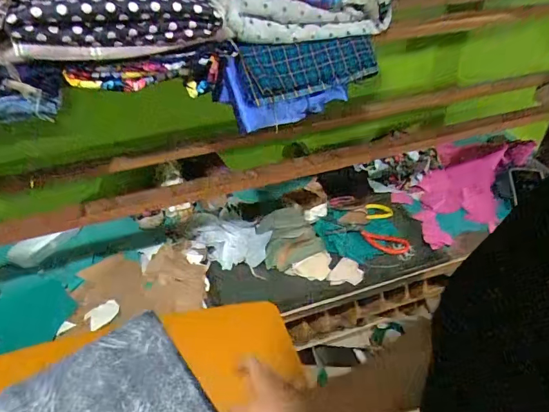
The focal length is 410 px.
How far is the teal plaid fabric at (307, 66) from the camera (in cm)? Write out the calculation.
Edges: (238, 72), (377, 63)
Physical size: about 20.6 cm
Size in pixels = sqrt((377 - 238)^2 + (72 - 63)^2) = 139 px
Distance from the camera = focal length * physical size / size in pixels = 410 * 20.6 / 139 = 60.8 cm
